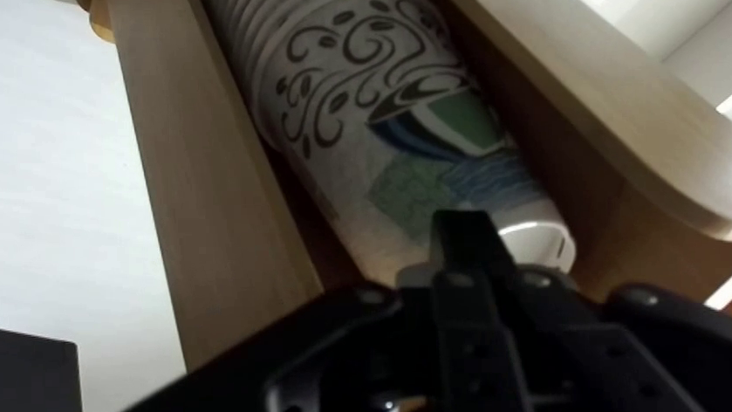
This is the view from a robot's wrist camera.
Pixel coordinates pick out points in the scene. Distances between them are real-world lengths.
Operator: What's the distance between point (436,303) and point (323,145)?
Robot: 108 millimetres
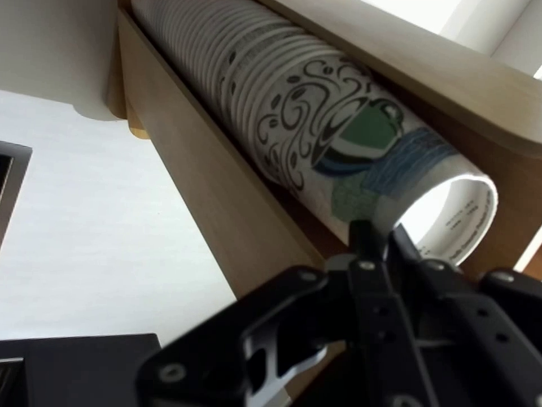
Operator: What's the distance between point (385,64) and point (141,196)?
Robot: 502 millimetres
